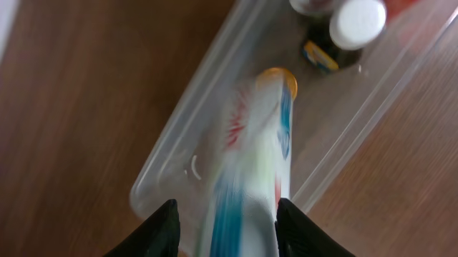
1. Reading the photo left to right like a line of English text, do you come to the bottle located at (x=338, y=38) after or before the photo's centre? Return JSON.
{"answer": "after"}
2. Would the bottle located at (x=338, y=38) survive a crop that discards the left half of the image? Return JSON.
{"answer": "yes"}
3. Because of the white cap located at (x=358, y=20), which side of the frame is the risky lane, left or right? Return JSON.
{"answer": "right"}
